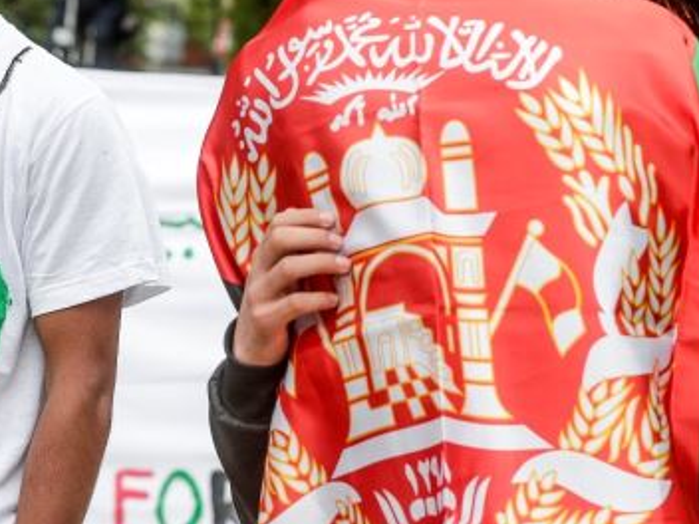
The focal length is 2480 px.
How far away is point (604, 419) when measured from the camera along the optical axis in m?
2.69

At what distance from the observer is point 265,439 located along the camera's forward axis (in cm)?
290

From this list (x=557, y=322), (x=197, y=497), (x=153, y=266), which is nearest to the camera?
(x=557, y=322)

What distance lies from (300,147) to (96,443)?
59 centimetres

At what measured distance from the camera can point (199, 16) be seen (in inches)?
1635

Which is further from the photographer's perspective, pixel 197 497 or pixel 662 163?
pixel 197 497

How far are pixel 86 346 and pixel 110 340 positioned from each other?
0.17 ft

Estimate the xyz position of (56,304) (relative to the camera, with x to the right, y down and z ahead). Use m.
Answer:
(-0.37, 0.05, 3.12)

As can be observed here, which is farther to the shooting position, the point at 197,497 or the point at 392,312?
the point at 197,497

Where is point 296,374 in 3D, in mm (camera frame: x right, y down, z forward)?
(-59, 127, 2808)

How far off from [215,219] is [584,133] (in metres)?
0.49

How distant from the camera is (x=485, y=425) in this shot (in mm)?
2685

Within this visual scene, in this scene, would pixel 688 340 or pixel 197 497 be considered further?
pixel 197 497

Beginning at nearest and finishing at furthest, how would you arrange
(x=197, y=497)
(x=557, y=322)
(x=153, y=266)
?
(x=557, y=322) < (x=153, y=266) < (x=197, y=497)

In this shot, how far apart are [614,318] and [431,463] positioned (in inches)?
10.0

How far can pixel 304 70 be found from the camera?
2.77 metres

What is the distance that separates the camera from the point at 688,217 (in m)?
2.72

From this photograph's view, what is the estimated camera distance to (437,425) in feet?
8.88

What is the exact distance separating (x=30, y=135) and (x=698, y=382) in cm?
93

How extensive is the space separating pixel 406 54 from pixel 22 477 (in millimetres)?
789

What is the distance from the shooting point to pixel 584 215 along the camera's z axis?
2.69 metres

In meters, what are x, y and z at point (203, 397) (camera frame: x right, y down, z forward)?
(-0.36, 0.34, 6.12)

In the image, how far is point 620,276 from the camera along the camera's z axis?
2.70 m
